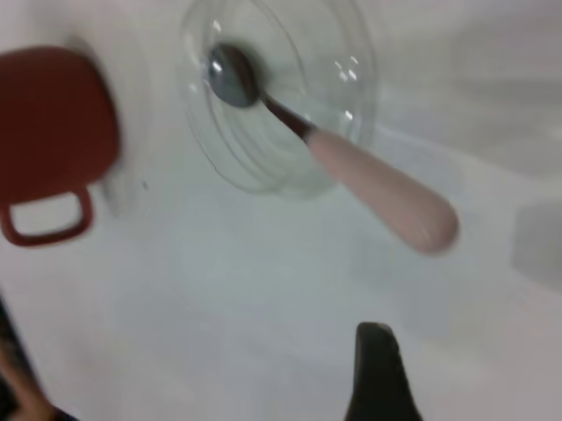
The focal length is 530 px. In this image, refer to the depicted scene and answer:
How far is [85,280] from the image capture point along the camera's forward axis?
49.4cm

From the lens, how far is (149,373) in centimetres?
45.2

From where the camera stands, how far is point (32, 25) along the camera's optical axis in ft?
1.24

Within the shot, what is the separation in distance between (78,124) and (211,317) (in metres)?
0.14

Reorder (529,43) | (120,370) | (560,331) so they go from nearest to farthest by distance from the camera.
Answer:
(529,43)
(560,331)
(120,370)

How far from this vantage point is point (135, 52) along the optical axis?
0.925 feet

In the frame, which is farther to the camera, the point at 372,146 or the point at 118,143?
the point at 118,143

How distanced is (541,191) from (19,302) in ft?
2.54

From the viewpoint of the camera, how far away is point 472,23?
143mm

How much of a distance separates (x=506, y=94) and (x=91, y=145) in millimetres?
237

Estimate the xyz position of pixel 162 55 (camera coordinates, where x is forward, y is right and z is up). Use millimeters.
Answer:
(263, -56, 79)

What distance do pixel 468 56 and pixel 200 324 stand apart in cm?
24.8

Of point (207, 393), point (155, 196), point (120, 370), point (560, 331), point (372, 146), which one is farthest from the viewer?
point (120, 370)

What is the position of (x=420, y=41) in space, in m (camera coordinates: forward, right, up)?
(0.156, 0.042, 0.051)

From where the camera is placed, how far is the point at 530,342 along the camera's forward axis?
16.8 cm

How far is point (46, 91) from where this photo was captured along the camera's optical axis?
29.0 centimetres

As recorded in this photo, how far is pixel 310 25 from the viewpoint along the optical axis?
185mm

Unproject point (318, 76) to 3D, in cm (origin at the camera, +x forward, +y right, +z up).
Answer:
(19.1, 1.5, 5.0)

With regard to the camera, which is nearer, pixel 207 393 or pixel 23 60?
pixel 23 60

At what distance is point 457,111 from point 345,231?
7.0 cm

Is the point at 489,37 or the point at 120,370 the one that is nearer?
the point at 489,37

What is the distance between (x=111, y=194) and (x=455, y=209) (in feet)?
0.89

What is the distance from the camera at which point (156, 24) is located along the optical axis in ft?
0.84
